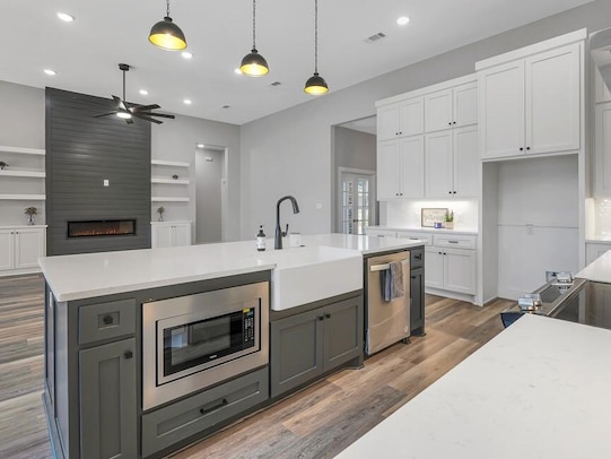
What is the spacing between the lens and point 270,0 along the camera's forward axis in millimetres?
3774

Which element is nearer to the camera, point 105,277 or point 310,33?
point 105,277

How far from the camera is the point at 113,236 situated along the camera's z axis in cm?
726

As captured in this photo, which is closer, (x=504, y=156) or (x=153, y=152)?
(x=504, y=156)

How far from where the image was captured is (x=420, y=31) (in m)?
4.32

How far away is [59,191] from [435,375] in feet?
23.4

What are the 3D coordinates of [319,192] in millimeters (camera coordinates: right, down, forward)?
(277, -725, 6870)

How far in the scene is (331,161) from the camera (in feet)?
21.8

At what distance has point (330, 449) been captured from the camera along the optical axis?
5.92 feet

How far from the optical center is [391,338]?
9.71 ft

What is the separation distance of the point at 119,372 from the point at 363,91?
5.71 metres

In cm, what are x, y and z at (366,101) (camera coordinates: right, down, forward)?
(106, -222, 598)

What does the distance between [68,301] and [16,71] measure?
255 inches

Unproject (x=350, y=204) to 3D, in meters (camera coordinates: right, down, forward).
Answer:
(0.99, -0.55, 7.48)

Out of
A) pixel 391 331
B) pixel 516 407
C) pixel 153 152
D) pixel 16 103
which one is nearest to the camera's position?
pixel 516 407

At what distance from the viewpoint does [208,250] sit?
266 centimetres

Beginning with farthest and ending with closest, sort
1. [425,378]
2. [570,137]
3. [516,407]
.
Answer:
[570,137], [425,378], [516,407]

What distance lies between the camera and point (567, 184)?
393cm

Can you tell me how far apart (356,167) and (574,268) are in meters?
4.32

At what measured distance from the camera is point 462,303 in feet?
14.3

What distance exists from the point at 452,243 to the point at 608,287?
3.05 meters

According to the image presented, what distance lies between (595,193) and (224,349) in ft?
13.0

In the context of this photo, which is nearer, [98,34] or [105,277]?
[105,277]
